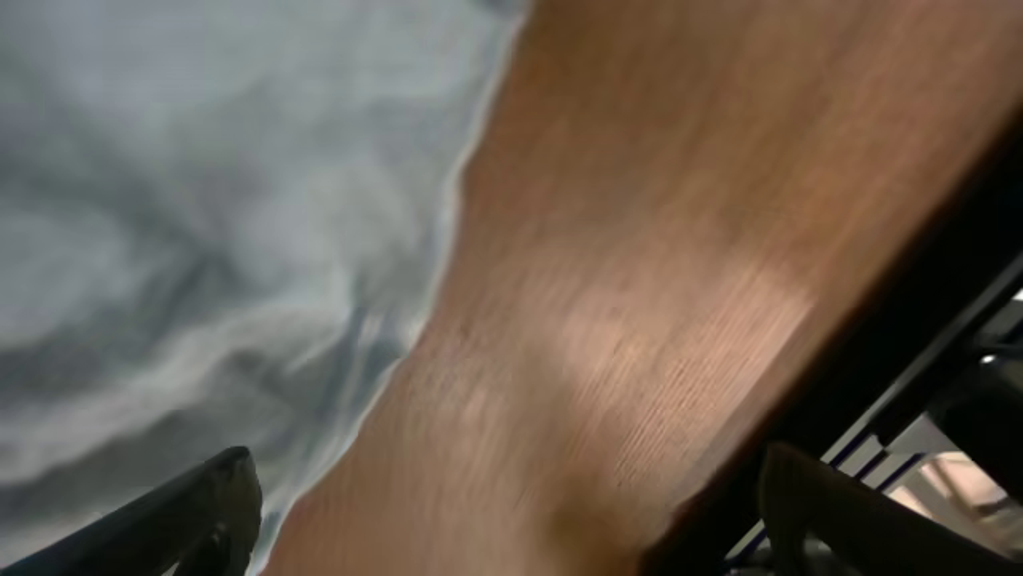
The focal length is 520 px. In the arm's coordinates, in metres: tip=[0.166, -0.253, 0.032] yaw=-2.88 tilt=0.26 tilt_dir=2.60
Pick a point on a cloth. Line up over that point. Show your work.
Cloth: at (240, 135)
Spot straight below the gripper: (477, 318)
Offset right in the picture: about -0.041 m
Offset up in the picture: about 0.050 m
Picture right, in the arm's axes = (cos(yaw), sin(yaw)) = (cos(-2.88), sin(-2.88)) = (-0.966, -0.259)
Picture up, in the arm's axes = (-sin(yaw), cos(yaw)) = (0.259, -0.966)
Move = offset right * picture right + offset up * picture up = -0.041 * (-0.966, -0.259) + 0.050 * (0.259, -0.966) = (0.053, -0.038) m
Target = tip + move = (0.166, -0.253) + (0.053, -0.038) = (0.219, -0.291) m
Length of the move = sqrt(0.053^2 + (-0.038)^2) = 0.065 m
Lined up to begin with (within 0.02 m)? 0.065 >= 0.02, so no
